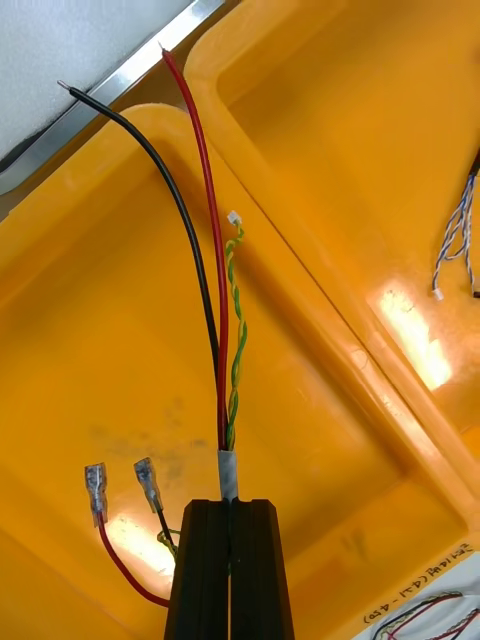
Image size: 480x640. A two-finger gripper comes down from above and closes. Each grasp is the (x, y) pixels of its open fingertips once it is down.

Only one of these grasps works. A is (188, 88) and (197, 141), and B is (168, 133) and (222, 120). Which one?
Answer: B

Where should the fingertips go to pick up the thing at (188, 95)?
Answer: [[166, 131], [223, 116]]

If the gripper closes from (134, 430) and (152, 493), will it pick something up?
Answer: No

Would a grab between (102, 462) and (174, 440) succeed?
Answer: No

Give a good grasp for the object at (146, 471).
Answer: [[128, 488], [172, 477]]

